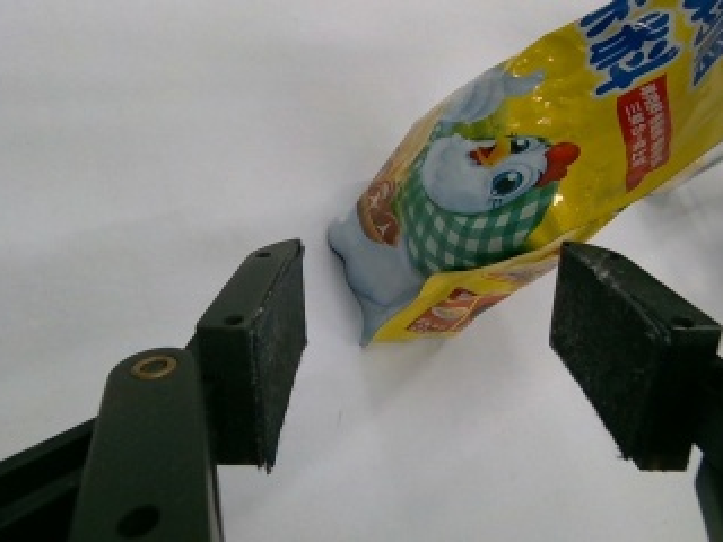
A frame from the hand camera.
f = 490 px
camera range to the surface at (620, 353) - 7.9 centimeters.
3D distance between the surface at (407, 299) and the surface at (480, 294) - 2.5 centimeters.
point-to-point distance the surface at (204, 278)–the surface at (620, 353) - 13.5 centimeters.
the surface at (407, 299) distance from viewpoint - 16.8 centimeters.
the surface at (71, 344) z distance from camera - 14.6 centimeters.
